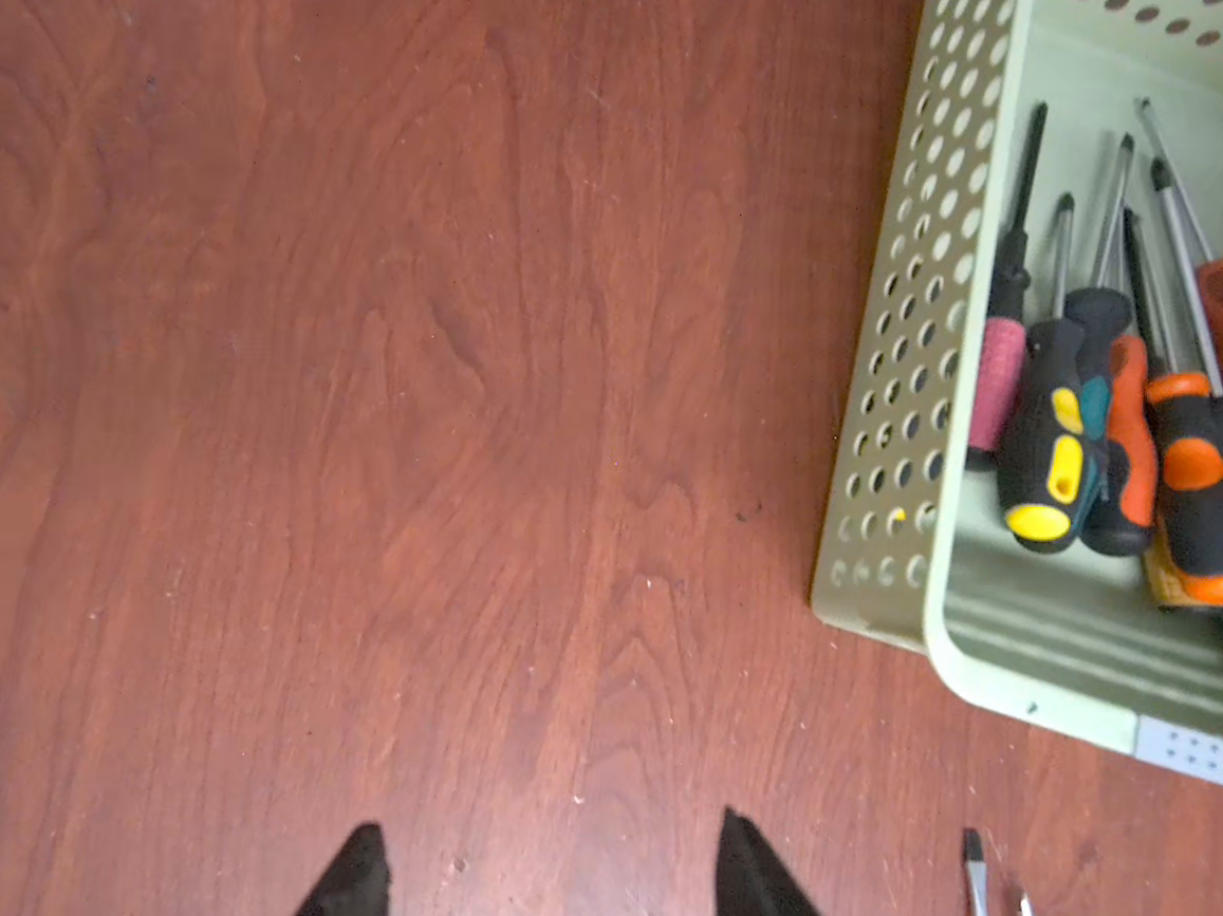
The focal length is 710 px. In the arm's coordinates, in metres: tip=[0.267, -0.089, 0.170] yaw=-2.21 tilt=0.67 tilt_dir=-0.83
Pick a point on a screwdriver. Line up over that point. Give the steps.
Screwdriver: at (1000, 362)
Spot straight below the gripper: (493, 676)
Offset right in the picture ≈ 0.190 m
Offset up in the picture ≈ 0.106 m
Picture right, in the arm's axes = (cos(yaw), sin(yaw)) = (cos(-2.21), sin(-2.21)) = (-0.597, -0.803)
Picture up, in the arm's axes = (-sin(yaw), cos(yaw)) = (0.803, -0.597)
Move = offset right · picture right + offset up · picture up = 0.190 · (-0.597, -0.803) + 0.106 · (0.803, -0.597) = (-0.028, -0.216) m
Target = tip + move = (0.267, -0.089) + (-0.028, -0.216) = (0.239, -0.305) m
Length of the move = √((-0.028)² + (-0.216)²) = 0.218 m
Lined up already (within 0.02 m)? 0.218 ≥ 0.02, so no
